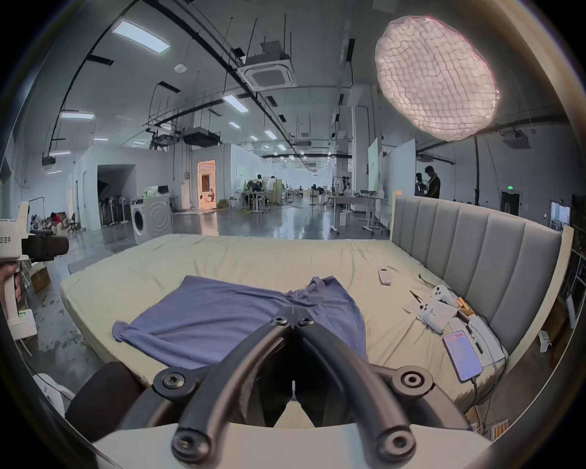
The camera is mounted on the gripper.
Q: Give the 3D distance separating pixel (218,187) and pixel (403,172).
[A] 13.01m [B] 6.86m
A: B
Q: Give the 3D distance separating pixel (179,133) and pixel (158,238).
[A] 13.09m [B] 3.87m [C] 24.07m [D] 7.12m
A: D
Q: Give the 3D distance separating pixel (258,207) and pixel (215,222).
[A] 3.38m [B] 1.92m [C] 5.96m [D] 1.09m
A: B
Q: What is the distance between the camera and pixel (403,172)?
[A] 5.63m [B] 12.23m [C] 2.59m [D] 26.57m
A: C
